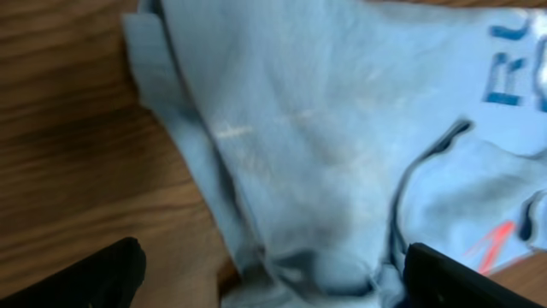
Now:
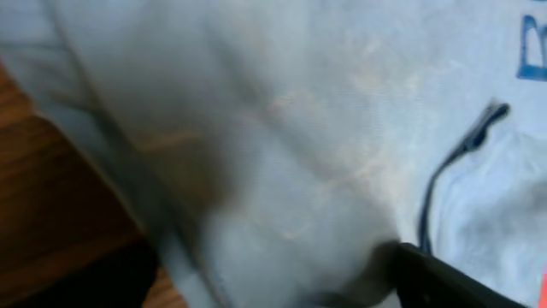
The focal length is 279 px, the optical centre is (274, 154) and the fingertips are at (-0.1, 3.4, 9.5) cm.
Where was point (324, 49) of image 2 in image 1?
[343, 80]
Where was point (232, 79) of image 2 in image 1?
[279, 95]
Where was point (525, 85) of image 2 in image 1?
[489, 107]
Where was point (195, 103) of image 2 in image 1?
[252, 109]
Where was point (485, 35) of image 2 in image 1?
[463, 67]
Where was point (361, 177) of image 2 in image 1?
[353, 166]
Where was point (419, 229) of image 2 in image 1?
[392, 206]
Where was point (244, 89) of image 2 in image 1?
[284, 104]
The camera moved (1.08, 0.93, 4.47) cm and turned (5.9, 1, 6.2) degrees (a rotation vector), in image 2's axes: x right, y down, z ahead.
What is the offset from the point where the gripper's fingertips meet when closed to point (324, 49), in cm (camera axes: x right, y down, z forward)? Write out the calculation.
In image 1: (343, 80)
Lens distortion: small
Without the rotation = (343, 80) rotated by (-5.9, -1, -6.2) degrees = (330, 104)
Shift in y = 104 - 49 = 55 px
Pixels from centre = 104 - 154 = -50 px
Depth = (focal length * move down - pixels from centre * move ahead) / shift = (279 * 0.93 - (-50) * 4.47) / 55 = (259.47 - (-223.5)) / 55 = 482.97 / 55 = 8.8 cm
Right of the camera = (x - centre x) * depth / focal length = (324 - 274) * 8.8 / 279 = 1.6 cm
Down from the camera = (y - centre y) * depth / focal length = (49 - 154) * 8.8 / 279 = -3.3 cm
From the fingertips = (right, down, depth) - fingertips = (1.6, -3.3, 8.8) - (-0.1, 3.4, 9.5) = (1.7, -6.7, -0.7) cm
Would the fingertips close on that exact spot? no
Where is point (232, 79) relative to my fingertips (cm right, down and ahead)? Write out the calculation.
In image 1: (279, 95)
Lens distortion: small
Without the rotation = (279, 95) rotated by (-5.9, -1, -6.2) degrees = (269, 124)
Shift in y = 124 - 79 = 45 px
Pixels from centre = 124 - 154 = -30 px
Depth = (focal length * move down - pixels from centre * move ahead) / shift = (279 * 0.93 - (-30) * 4.47) / 45 = (259.47 - (-134.1)) / 45 = 393.57 / 45 = 8.7 cm
Right of the camera = (x - centre x) * depth / focal length = (232 - 274) * 8.7 / 279 = -1.3 cm
Down from the camera = (y - centre y) * depth / focal length = (79 - 154) * 8.7 / 279 = -2.3 cm
From the fingertips = (right, down, depth) - fingertips = (-1.3, -2.3, 8.7) - (-0.1, 3.4, 9.5) = (-1.2, -5.7, -0.8) cm
Would the fingertips close on that exact spot? no
